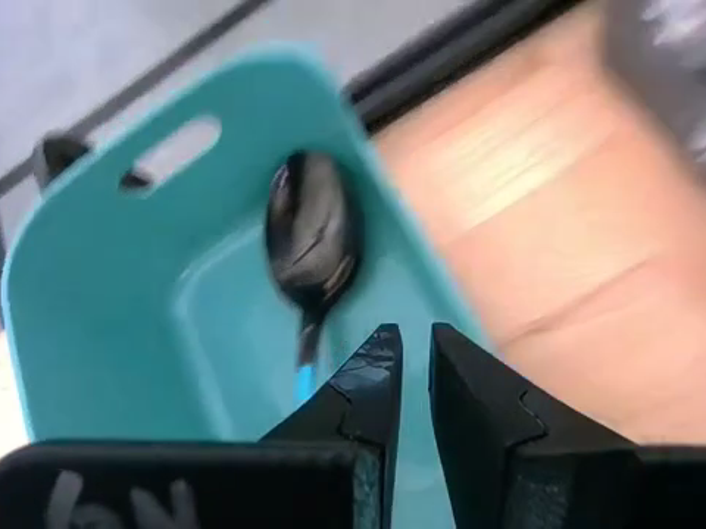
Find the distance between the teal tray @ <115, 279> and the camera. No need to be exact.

223 millimeters.

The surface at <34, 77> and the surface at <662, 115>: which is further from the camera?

The surface at <34, 77>.

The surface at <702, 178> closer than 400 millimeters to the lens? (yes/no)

Yes.

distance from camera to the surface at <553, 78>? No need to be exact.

220 millimeters.

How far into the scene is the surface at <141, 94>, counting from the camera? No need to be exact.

1470 millimeters.

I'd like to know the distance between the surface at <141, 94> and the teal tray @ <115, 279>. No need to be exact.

1455 millimeters.

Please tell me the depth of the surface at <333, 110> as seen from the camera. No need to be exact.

186 millimeters.

